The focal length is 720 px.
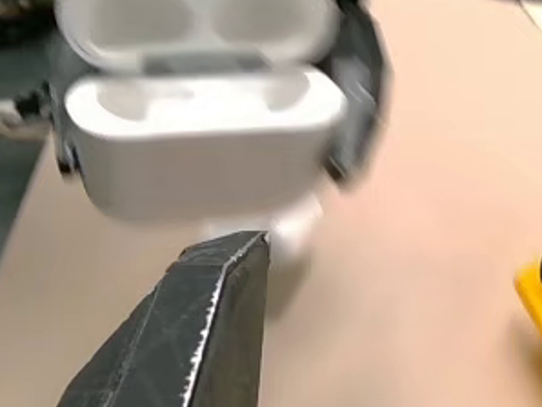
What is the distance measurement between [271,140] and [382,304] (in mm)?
213

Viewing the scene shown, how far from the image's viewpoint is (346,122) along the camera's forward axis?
0.149 m

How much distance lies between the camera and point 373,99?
15.9cm

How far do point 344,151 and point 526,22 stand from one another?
0.620 m

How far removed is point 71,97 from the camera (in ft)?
0.433

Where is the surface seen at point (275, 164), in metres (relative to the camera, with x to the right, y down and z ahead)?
(0.001, -0.007, 0.136)

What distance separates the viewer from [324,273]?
0.341 meters

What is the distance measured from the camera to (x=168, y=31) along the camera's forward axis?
0.140 m

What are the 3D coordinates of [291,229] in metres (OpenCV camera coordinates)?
(0.011, 0.012, 0.338)

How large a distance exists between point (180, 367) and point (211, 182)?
0.246 ft

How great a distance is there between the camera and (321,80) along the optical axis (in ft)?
0.459

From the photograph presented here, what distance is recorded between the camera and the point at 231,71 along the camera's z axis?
0.140m

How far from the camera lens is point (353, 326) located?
0.317 m

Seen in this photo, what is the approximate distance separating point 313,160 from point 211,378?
0.079 metres

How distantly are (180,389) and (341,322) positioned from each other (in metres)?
0.262

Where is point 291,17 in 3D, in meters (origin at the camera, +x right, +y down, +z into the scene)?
(0.004, -0.037, 0.144)

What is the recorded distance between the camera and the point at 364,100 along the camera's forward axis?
0.157m

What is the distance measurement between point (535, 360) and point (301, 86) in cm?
23.1
